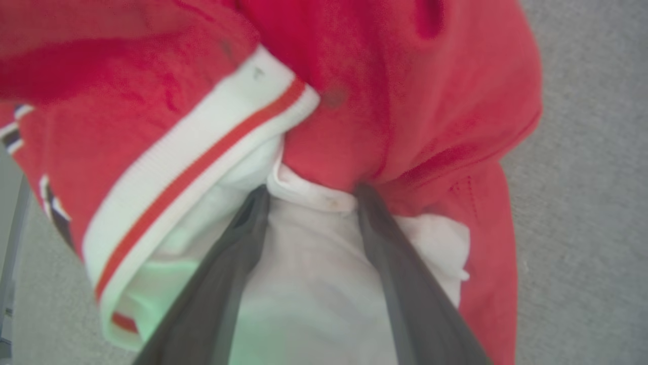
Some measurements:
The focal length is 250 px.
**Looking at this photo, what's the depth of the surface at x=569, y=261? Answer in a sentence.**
It's about 9.1 cm away.

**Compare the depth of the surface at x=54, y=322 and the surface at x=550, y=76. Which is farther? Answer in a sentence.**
My answer is the surface at x=54, y=322.

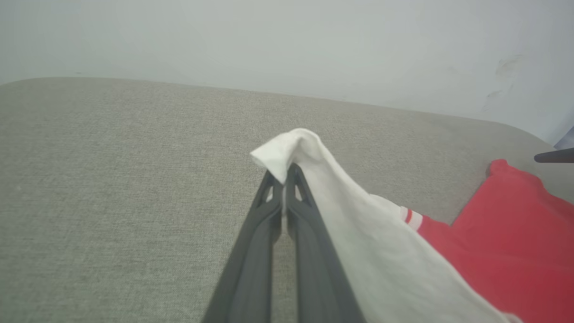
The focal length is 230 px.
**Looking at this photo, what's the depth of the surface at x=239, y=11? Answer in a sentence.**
It's about 46.7 cm away.

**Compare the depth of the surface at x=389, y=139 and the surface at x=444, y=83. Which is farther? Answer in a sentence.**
My answer is the surface at x=444, y=83.

